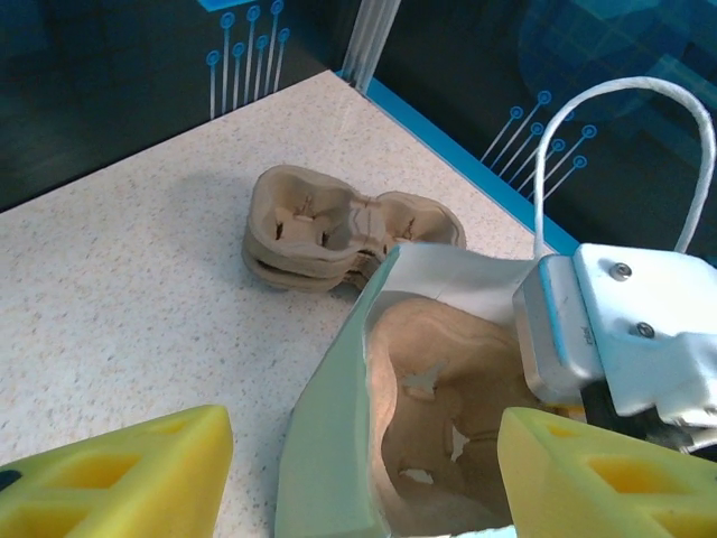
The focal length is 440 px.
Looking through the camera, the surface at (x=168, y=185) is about 0.481 m away.
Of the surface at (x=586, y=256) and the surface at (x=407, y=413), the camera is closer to the surface at (x=586, y=256).
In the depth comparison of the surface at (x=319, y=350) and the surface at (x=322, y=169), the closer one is the surface at (x=319, y=350).
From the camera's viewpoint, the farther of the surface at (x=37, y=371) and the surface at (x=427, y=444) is the surface at (x=37, y=371).
